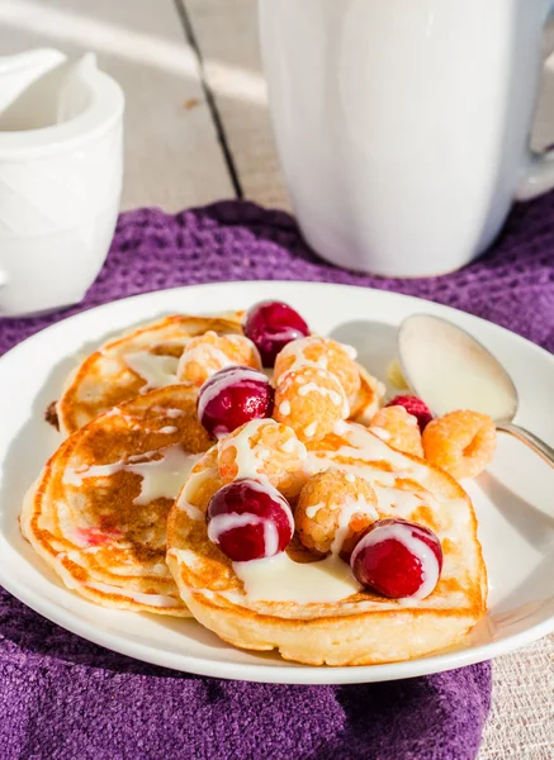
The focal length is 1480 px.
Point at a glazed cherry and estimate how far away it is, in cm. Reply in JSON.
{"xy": [398, 559], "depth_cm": 34.8}
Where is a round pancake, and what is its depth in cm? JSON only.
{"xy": [360, 608], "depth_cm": 34.8}
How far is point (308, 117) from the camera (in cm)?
49.2
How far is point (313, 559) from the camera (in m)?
0.366
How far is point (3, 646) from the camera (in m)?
0.371
